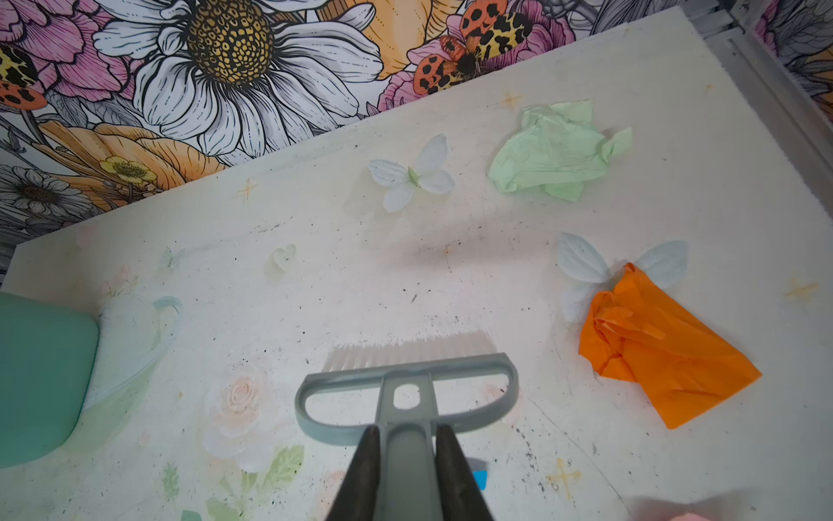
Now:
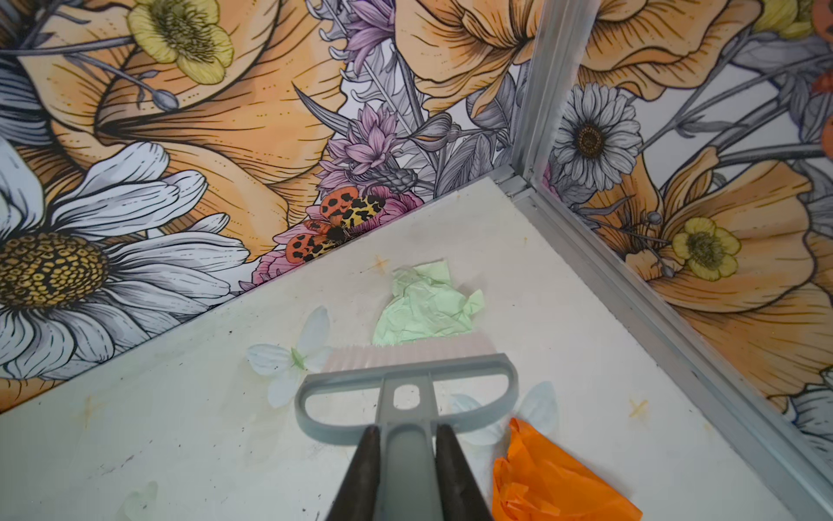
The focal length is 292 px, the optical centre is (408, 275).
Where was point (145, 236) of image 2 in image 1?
[304, 18]
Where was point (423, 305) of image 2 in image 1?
[554, 139]
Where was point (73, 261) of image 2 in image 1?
[250, 34]
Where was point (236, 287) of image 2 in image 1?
[363, 109]
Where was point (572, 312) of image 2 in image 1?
[748, 177]
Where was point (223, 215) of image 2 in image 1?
[370, 7]
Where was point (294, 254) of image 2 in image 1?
[421, 81]
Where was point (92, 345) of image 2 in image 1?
[251, 138]
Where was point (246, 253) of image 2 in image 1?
[380, 66]
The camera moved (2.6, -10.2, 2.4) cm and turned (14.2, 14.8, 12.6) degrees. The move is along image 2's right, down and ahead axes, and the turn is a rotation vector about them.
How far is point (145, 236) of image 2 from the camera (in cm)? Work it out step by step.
Same point in image 1: (304, 18)
Lens distortion: small, but non-square pixels can throw off triangulation
Depth by eye ≈ 29.4 cm
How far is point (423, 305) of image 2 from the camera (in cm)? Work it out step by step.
Same point in image 1: (554, 139)
Lens distortion: small, but non-square pixels can throw off triangulation
Depth by eye ≈ 32.8 cm
